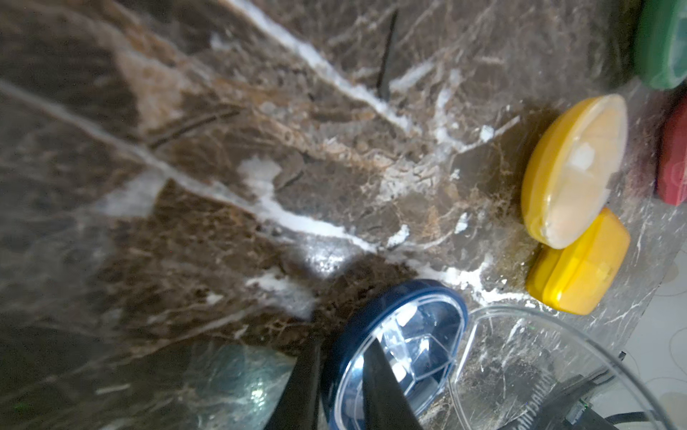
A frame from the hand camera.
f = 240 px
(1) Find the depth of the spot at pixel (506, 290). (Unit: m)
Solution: 0.163
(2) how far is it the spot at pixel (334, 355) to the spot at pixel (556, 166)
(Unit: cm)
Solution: 12.5
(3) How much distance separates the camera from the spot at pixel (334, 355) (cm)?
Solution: 9.4
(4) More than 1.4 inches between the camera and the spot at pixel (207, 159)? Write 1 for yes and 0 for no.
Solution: 1
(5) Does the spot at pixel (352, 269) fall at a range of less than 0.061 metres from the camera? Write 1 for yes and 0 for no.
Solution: 0
